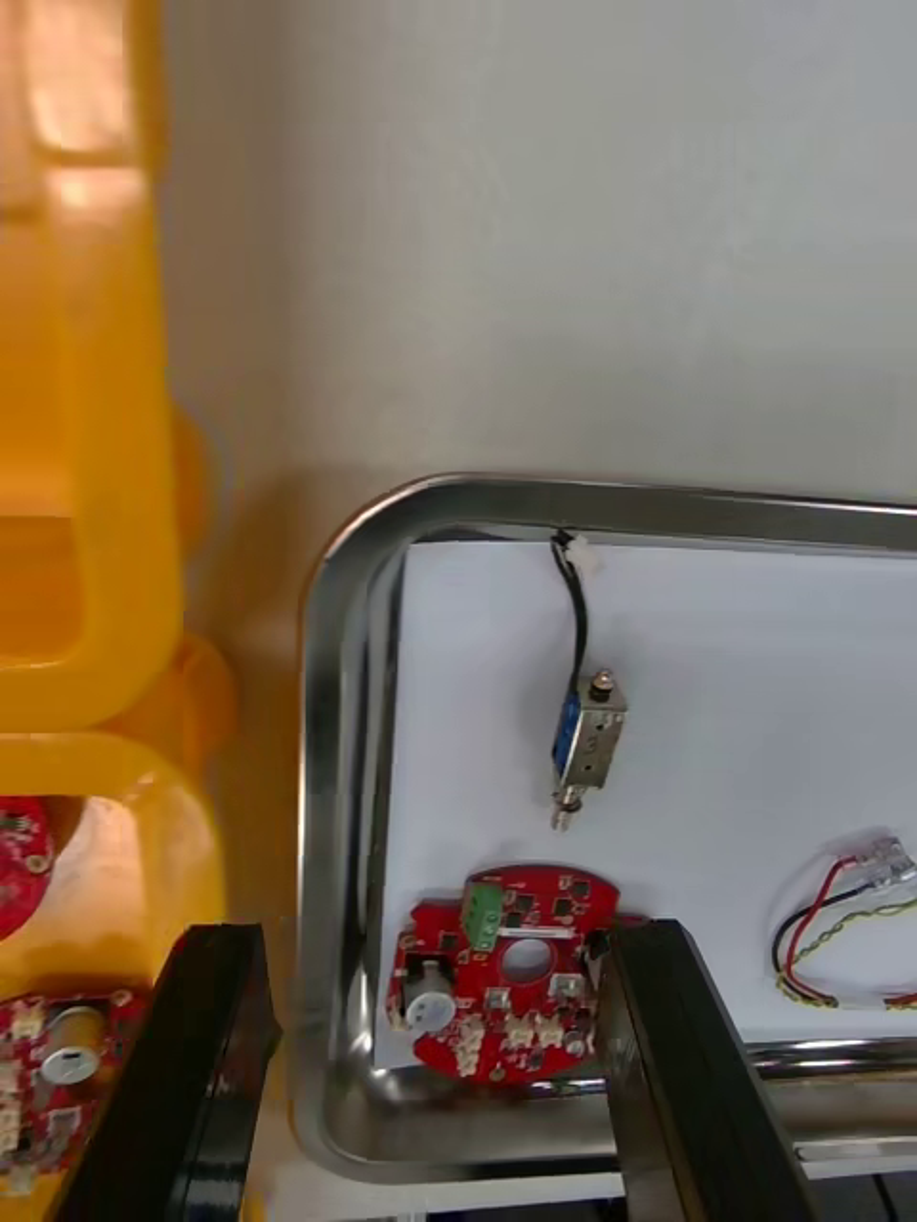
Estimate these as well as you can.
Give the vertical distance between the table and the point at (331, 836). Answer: It's 30mm up.
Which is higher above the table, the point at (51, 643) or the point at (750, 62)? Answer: The point at (51, 643) is higher.
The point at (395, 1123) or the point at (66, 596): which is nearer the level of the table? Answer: The point at (395, 1123) is lower.
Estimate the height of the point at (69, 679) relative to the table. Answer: Its height is 68mm.
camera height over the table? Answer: The camera is at 192mm.
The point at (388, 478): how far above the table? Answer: Its height is 0mm.
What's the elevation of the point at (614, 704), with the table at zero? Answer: Its height is 17mm.
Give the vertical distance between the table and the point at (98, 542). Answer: It's 68mm up.
